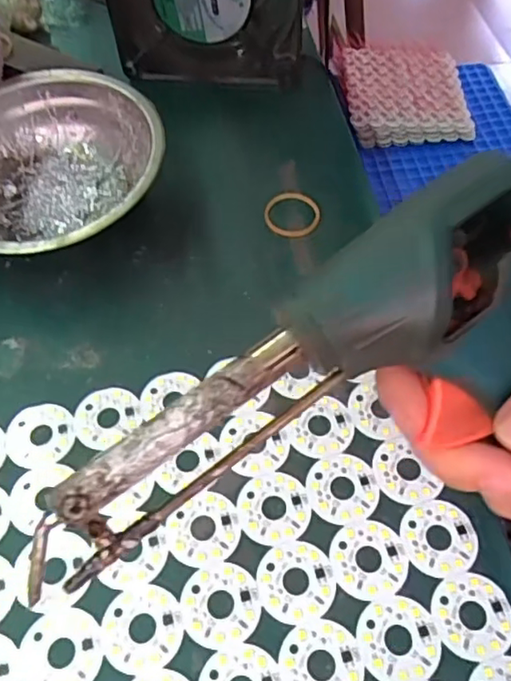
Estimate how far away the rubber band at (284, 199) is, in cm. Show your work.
Endpoints: (263, 215), (321, 215)
True size ≈ 3.3 cm
Apparent size = 321 − 263 = 58 px
Focal length ≈ 600 px
Depth = focal length × true size / apparent size = 600 × 3.3 / 58 = 34.1 cm
